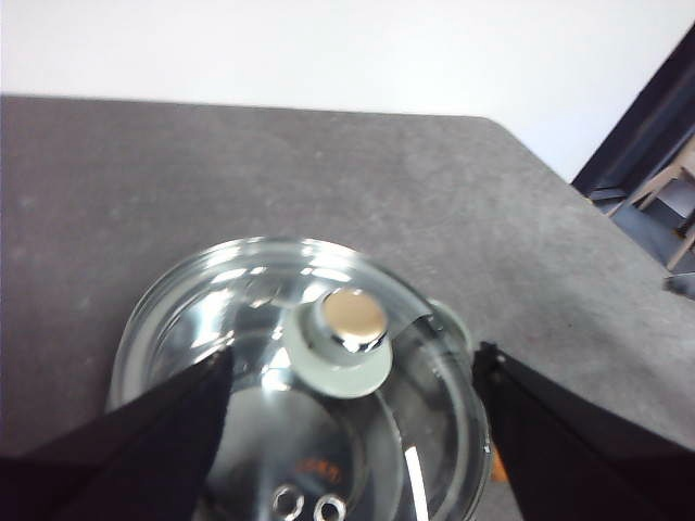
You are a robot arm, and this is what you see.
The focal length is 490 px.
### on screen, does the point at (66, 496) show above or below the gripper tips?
The point at (66, 496) appears below the gripper tips in the camera image.

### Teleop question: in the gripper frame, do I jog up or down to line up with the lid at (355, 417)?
Move down.

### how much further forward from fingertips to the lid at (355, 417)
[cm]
22.7 centimetres from the fingertips.

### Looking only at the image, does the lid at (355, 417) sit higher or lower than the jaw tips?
The lid at (355, 417) is lower in the image.

